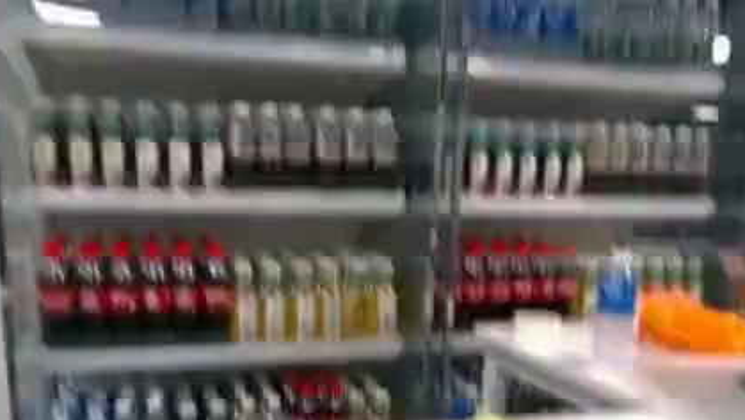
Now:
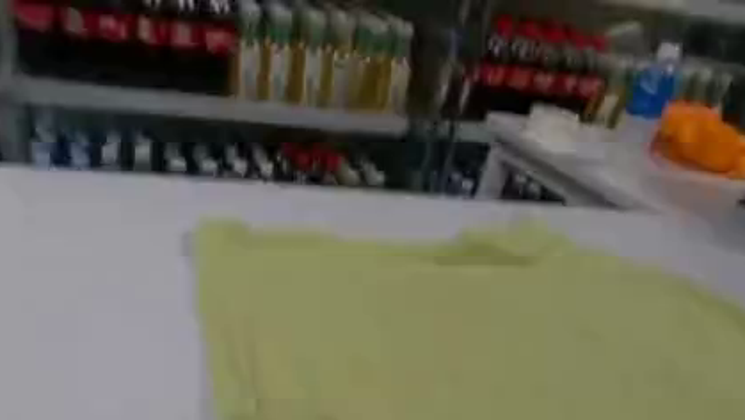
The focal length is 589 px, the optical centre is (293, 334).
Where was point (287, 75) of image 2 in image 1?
[283, 318]
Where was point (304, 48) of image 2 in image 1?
[296, 293]
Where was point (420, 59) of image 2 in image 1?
[403, 287]
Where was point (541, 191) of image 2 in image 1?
[541, 391]
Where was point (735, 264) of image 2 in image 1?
out of view
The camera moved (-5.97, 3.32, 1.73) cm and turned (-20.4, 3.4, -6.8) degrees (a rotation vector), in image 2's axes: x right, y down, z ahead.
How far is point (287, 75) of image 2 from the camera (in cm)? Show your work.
Match in image 1: (283, 318)
Lens distortion: small
With the camera's turn undone = (283, 318) rotated by (20.4, -3.4, 6.8) degrees = (261, 93)
Parallax in x = 261 - 287 = -26 px
Pixels from centre = 261 - 293 = -32 px
Depth = (focal length * move right - pixels from centre * move ahead) / parallax = (589 * (-5.97) - (-32) * 1.73) / (-26) = (-3516.33 - (-55.36)) / (-26) = -3460.97 / (-26) = 133.1 cm
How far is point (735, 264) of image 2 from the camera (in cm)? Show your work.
Match in image 1: out of view, so can't triangulate
Depth ~ 71.0 cm
